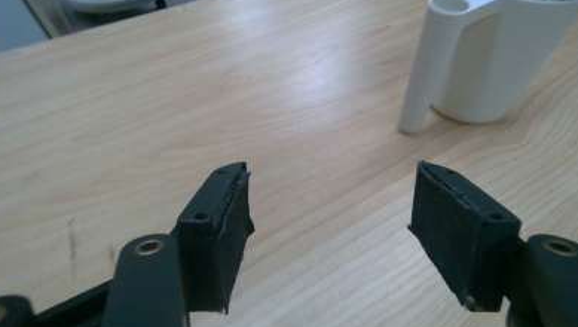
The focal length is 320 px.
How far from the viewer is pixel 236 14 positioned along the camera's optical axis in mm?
386

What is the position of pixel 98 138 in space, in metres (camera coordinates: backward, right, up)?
(-0.255, -0.150, 0.019)

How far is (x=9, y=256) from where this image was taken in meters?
0.192

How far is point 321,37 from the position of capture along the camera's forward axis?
0.343 m

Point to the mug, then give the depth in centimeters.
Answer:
[495,52], 20.3 centimeters

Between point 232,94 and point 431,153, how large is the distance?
17.1cm

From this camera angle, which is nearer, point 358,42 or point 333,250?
point 333,250

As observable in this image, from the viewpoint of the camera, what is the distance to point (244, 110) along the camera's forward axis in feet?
0.884

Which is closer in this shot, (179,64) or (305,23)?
(179,64)

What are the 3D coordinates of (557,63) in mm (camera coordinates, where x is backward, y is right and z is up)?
(-297, 254, 95)

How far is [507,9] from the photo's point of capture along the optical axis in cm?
18.1

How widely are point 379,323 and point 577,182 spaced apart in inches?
6.66

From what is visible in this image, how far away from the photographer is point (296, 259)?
18.3cm

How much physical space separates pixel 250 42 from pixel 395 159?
8.12 inches

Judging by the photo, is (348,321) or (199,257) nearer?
(199,257)

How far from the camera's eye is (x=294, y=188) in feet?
0.708

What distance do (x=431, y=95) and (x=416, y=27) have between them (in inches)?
6.72

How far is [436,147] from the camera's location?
234 mm
